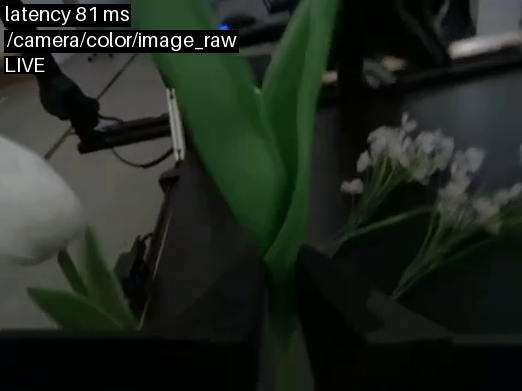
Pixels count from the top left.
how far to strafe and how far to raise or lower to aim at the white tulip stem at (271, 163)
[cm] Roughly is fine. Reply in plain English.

Relative to where the gripper currently aims, the white tulip stem at (271, 163) lies 0 centimeters left and 3 centimeters up.

